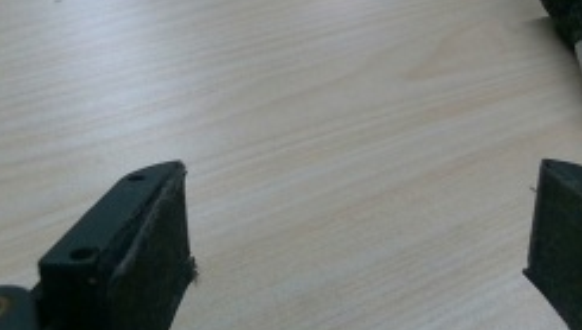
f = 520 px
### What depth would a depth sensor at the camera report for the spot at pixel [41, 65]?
23.5 cm

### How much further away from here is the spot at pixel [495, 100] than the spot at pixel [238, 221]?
4.9 cm

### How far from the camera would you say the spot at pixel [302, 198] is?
17.3 cm

